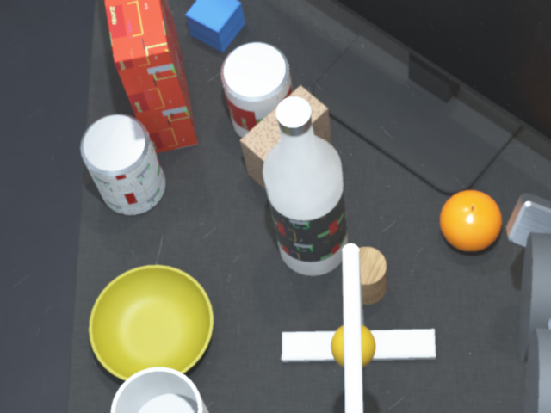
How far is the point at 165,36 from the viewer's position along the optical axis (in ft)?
4.041

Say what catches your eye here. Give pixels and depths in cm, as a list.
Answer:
- box [152,70]: 125.0 cm

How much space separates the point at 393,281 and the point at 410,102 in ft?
0.708

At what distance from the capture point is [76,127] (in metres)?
2.376

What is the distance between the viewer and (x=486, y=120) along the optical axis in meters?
1.380

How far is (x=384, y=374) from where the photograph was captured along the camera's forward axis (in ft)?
4.197

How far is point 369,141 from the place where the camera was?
1.385 metres

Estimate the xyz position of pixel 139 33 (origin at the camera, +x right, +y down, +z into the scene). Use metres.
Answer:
(-0.137, -0.175, 1.235)

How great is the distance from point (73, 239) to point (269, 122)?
40.99 inches

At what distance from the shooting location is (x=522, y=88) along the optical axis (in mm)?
1225

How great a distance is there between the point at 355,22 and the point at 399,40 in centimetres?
14.3

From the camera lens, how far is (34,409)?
214.8cm

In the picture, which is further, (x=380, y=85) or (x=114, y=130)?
(x=380, y=85)

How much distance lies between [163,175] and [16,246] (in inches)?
38.57

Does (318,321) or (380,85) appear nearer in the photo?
(318,321)

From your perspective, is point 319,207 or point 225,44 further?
point 225,44

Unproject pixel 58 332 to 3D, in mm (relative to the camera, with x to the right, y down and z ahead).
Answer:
(-390, 227, 2204)

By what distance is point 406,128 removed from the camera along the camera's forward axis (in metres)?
1.384
